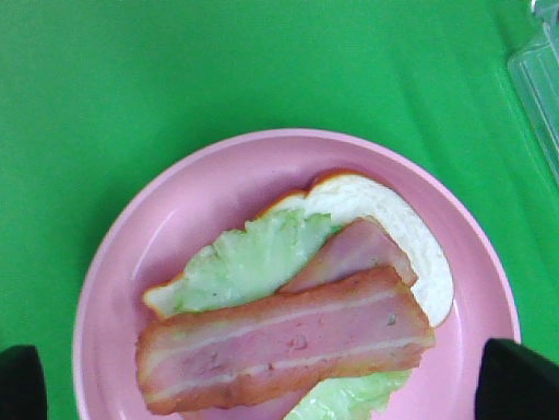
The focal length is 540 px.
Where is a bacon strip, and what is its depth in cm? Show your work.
Location: (361, 325)
Endpoints: (139, 377), (421, 311)
Size in pixels = √((421 − 139)² + (377 − 311)²) = 290 px
Real size ≈ 13.4 cm
Depth = focal length × real size / size in pixels = 540 × 13.4 / 290 = 25.0 cm
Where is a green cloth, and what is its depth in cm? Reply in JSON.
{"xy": [52, 106], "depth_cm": 27.3}
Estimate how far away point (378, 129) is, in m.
0.295
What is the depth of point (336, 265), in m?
0.252
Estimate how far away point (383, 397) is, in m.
0.258
